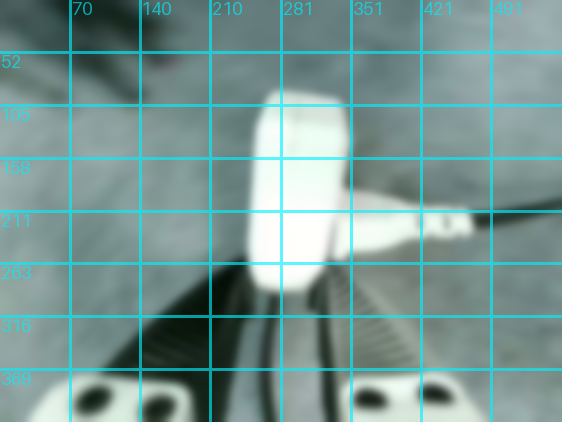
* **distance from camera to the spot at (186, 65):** 124 mm
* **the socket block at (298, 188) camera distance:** 94 mm
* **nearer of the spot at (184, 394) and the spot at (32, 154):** the spot at (184, 394)
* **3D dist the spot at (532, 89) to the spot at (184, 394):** 119 mm
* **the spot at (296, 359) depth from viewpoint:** 152 mm
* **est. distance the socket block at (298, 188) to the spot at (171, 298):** 83 mm
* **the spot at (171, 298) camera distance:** 152 mm
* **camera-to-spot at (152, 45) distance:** 123 mm
